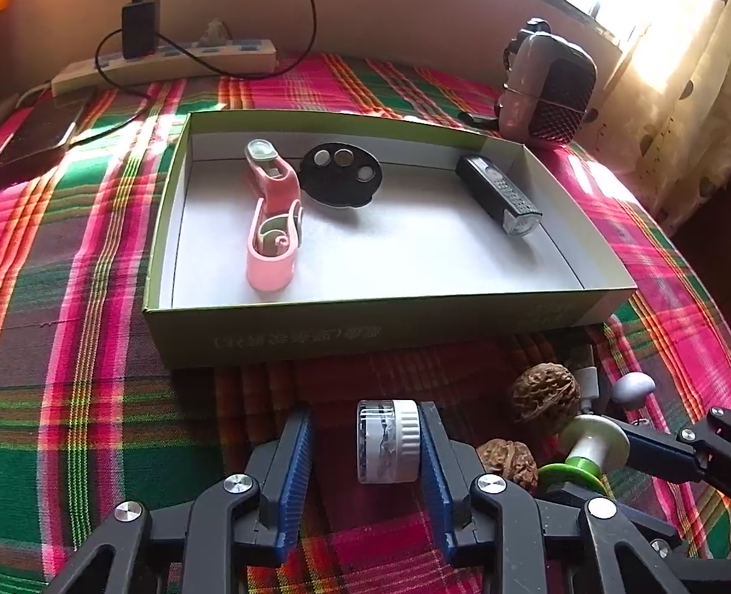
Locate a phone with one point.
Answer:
(38, 140)

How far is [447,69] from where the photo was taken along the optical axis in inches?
20.05

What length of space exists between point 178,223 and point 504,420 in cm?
17.4

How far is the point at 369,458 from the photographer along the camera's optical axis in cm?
10.1

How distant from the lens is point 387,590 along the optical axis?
0.093 metres

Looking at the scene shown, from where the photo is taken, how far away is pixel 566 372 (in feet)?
0.430

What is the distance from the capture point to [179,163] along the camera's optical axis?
0.161 metres

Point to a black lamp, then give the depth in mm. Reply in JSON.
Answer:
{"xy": [499, 194], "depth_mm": 219}

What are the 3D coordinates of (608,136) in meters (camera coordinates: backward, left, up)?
(-0.629, -0.524, 0.357)

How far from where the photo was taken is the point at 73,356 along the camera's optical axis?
0.116 m

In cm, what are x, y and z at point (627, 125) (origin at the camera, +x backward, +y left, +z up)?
(-58.1, -55.0, 37.1)

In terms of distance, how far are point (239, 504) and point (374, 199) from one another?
183 millimetres

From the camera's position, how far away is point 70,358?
4.53 inches

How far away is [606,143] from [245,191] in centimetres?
78.9

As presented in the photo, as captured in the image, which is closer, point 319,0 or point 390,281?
point 390,281

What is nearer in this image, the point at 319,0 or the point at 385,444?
the point at 385,444

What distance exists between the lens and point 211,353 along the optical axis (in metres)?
0.121

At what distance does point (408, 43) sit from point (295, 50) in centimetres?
16.6

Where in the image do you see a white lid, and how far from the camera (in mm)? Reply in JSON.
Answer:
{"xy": [386, 442], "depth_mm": 101}

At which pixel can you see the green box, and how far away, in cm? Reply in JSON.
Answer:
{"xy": [363, 324], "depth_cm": 13.0}

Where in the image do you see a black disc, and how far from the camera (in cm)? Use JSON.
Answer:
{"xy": [341, 174], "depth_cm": 19.5}
